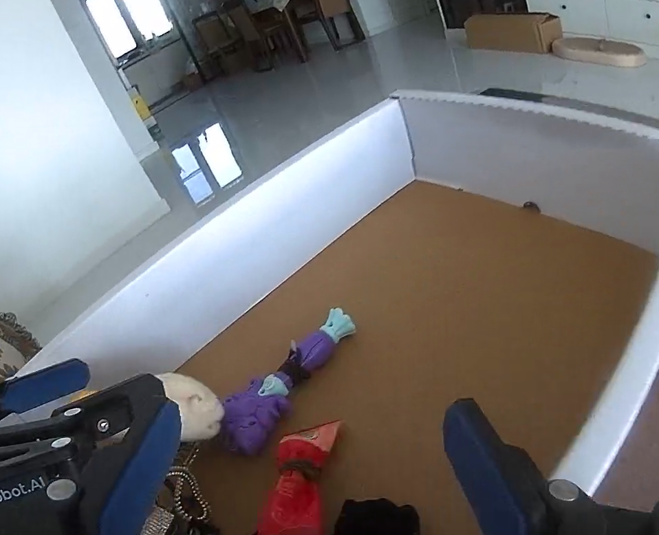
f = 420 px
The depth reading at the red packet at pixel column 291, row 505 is 0.2 meters.
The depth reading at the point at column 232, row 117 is 3.1 meters.
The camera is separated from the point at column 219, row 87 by 4.2 meters.
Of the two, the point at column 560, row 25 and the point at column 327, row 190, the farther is the point at column 560, row 25.
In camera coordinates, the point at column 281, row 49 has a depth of 4.0 meters.
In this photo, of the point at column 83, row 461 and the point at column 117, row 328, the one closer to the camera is the point at column 83, row 461.
